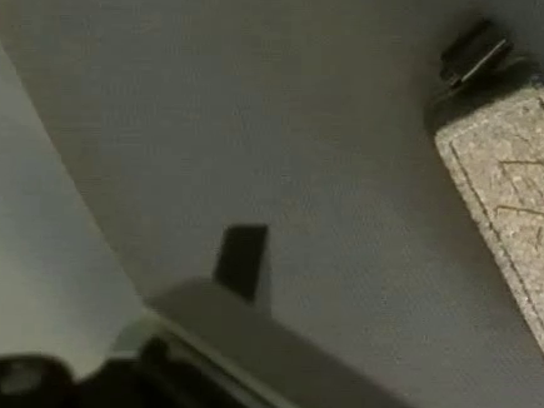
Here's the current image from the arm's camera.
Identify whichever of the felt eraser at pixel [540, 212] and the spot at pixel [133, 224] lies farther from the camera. The spot at pixel [133, 224] is further away.
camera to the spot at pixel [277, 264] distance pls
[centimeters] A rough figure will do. It's about 41 cm away.
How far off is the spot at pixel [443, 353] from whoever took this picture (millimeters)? 426 mm.
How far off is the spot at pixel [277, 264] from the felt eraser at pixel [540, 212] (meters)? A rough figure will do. Roughly 0.12 m in a straight line.
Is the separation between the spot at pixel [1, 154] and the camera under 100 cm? yes
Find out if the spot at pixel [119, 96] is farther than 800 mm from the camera no
